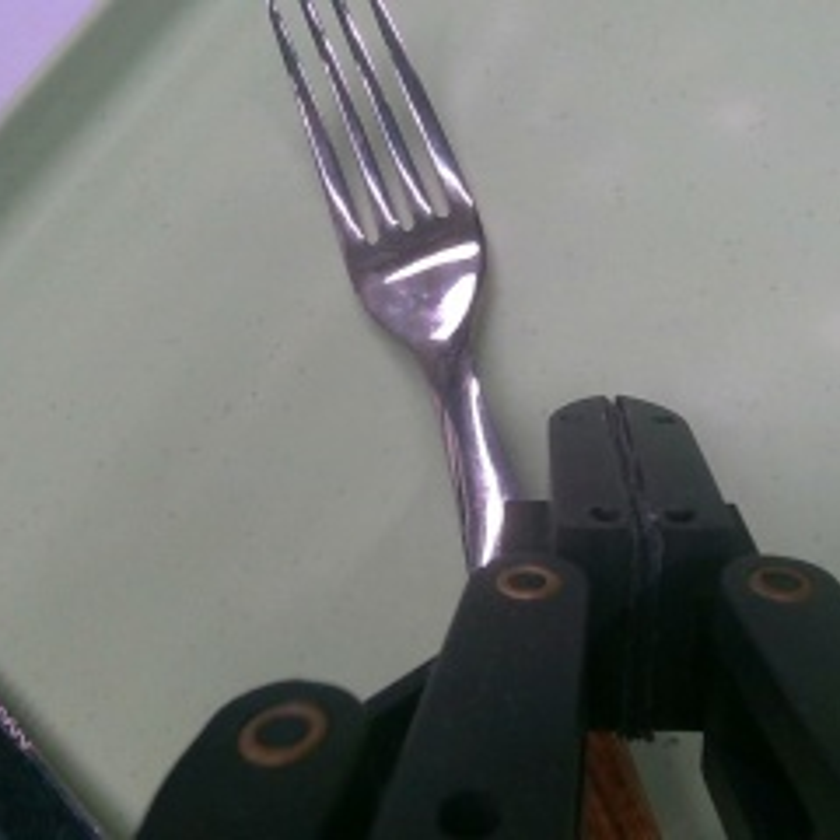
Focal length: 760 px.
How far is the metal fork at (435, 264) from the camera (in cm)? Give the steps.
Actual size ≈ 2.4 cm
Opposite edges: (353, 290), (484, 250)
Apparent size = √((484 − 353)² + (290 − 250)²) = 137 px
Depth = focal length × actual size ÷ apparent size = 760 × 2.4 ÷ 137 = 13.3 cm
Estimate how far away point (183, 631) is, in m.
0.12
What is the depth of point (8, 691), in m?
0.12
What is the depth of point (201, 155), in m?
0.14
